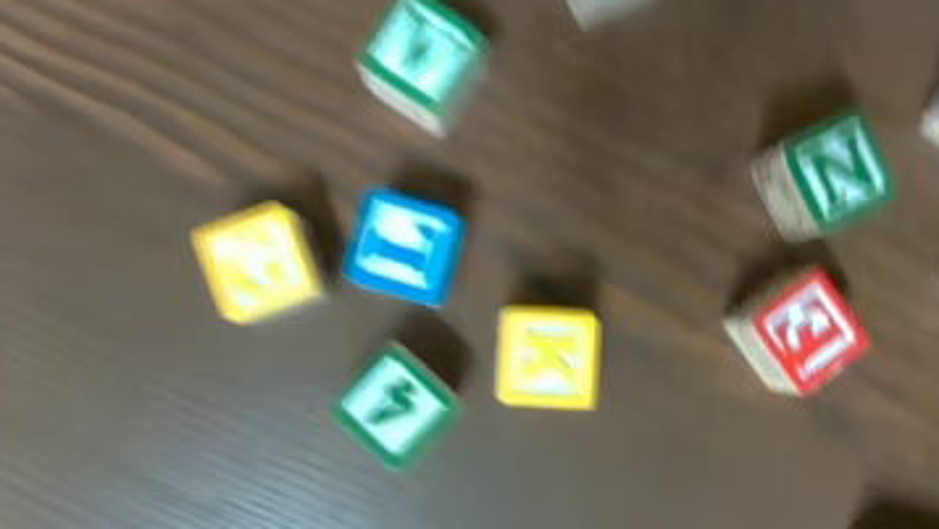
**Given that the yellow block near (253, 246) won't move, must the green-lettered block near (401, 401) go left or right to reach it?**
left

**If the fingers spread to 2 inches, is the yellow block near (253, 246) narrow enough for them? Return a boolean.**
true

**Is the measured width of the green-lettered block near (401, 401) above 2 inches? Return a boolean.**
false

**Image-space vertical direction needed to move the yellow block near (253, 246) onto the green-lettered block near (401, 401): up or down?**
down

